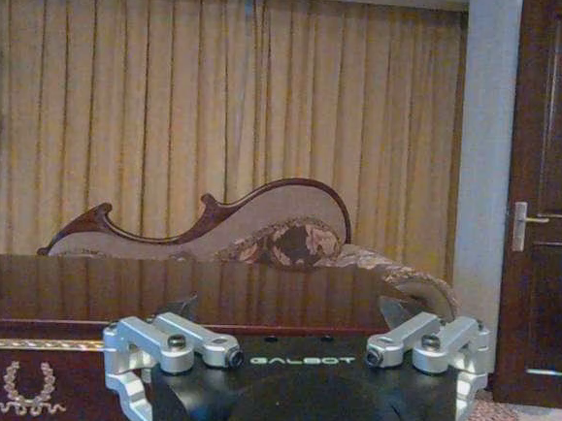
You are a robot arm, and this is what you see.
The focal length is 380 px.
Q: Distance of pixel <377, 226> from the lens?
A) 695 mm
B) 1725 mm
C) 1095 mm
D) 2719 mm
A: D
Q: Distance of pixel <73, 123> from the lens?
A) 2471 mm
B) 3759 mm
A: A
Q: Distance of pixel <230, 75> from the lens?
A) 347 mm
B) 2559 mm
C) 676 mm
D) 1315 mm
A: B
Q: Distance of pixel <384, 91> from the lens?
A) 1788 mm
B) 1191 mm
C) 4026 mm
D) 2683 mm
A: D
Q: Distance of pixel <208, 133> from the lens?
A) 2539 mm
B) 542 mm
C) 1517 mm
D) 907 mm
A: A
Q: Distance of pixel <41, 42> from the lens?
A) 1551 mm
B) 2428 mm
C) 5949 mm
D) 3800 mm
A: B
